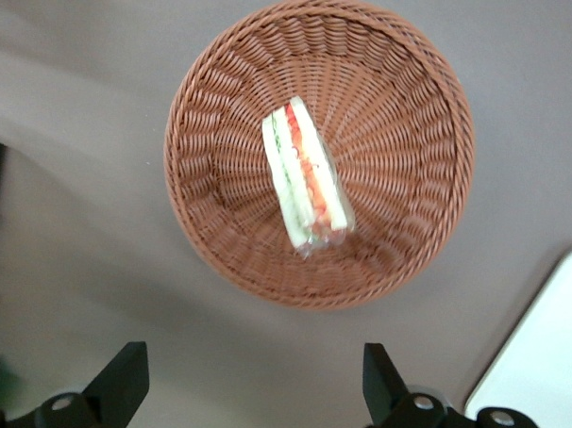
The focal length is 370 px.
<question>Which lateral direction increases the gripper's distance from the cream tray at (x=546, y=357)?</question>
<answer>Left.</answer>
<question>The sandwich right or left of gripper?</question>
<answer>Right.</answer>
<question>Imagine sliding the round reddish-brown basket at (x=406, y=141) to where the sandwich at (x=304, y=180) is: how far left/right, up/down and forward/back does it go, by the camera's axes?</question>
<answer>0.11 m left, then 0.05 m down, then 0.06 m back.</answer>
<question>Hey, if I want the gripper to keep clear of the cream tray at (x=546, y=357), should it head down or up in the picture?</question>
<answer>Up.</answer>
